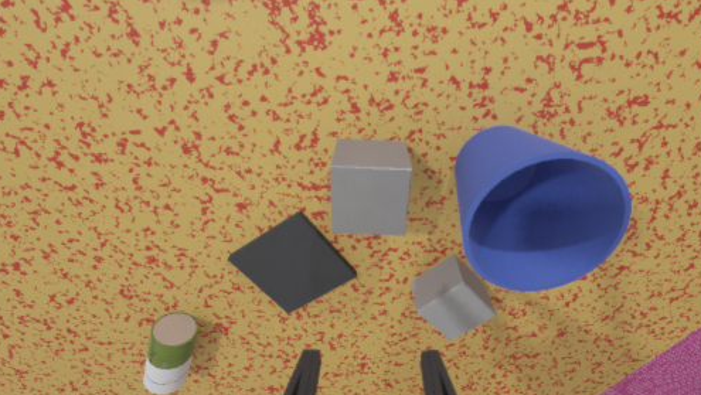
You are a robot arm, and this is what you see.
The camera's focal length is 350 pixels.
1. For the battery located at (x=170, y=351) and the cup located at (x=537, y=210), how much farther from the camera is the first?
Around 6.9 centimetres
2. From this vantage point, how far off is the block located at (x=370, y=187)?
Around 19.4 centimetres
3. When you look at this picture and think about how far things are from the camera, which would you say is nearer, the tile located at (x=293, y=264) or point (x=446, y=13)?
Point (x=446, y=13)
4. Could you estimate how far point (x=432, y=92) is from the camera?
Around 21.0 centimetres
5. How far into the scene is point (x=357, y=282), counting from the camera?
Around 28.6 centimetres
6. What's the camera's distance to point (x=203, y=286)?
Around 29.5 centimetres
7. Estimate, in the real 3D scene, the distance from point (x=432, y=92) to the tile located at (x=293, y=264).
Around 15.8 centimetres
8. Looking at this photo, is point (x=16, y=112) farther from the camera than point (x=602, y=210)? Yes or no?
Yes
